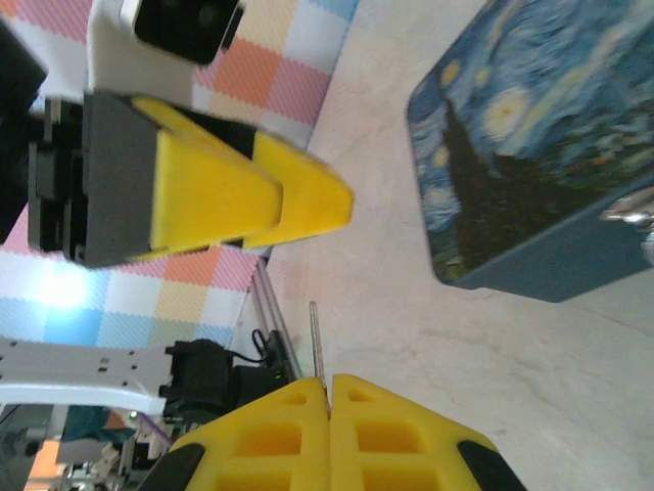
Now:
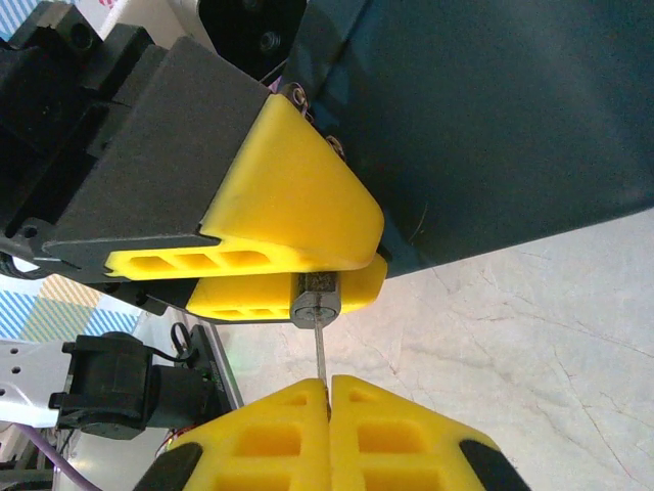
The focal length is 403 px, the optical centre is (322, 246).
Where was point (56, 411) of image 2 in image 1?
[164, 400]
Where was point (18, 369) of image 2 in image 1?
[135, 366]
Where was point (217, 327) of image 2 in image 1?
[288, 332]
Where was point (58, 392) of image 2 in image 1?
[164, 384]
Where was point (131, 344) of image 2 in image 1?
[215, 348]
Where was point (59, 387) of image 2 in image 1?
[165, 380]
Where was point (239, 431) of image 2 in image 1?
on the gripper
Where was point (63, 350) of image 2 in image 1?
[166, 352]
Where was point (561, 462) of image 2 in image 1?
[539, 422]
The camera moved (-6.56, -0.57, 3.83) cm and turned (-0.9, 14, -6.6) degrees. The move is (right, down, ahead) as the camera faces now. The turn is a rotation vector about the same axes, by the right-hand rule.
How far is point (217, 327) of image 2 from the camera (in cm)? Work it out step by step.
In image 1: (288, 332)
Lens distortion: small
Corrected for the turn = (288, 332) rotated by (0.9, -14, 6.6) degrees = (175, 319)
Disparity in x = 175 − 217 = -42 px
Pixels from centre = 175 − 322 = -147 px
Depth = (focal length × move right − pixels from centre × move ahead) ÷ disparity = (403 × (-6.56) − (-147) × 3.83) ÷ (-42) = (-2643.68 − (-563.01)) ÷ (-42) = -2080.67 ÷ (-42) = 49.5 cm
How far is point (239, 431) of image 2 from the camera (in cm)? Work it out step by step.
In image 1: it moves with the camera, so can't triangulate
Depth ≈ 6.8 cm
